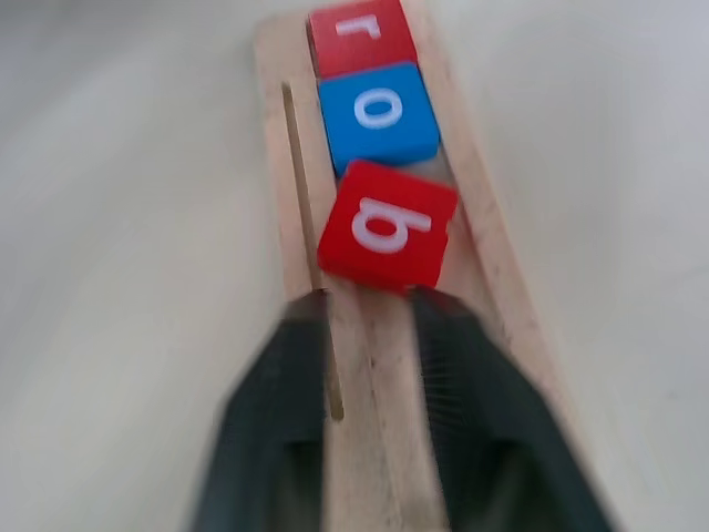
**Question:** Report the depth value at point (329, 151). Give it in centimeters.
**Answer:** 13.1

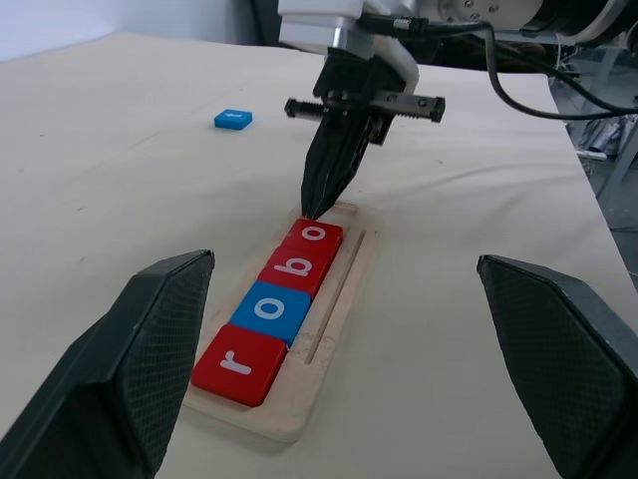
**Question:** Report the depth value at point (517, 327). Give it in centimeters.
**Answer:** 8.6

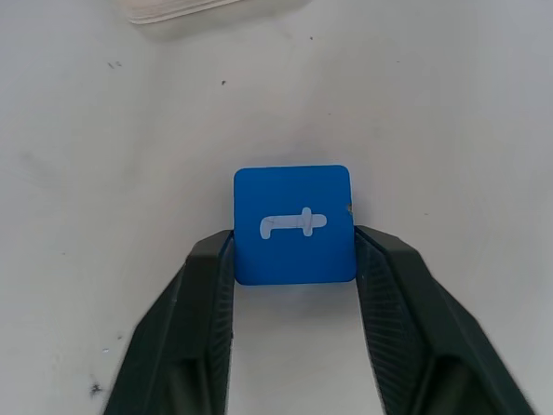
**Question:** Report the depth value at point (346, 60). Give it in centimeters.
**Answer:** 13.7

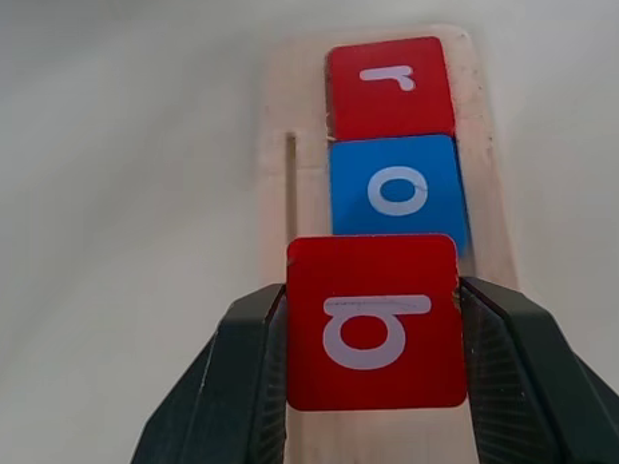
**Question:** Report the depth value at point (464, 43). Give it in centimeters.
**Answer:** 15.8

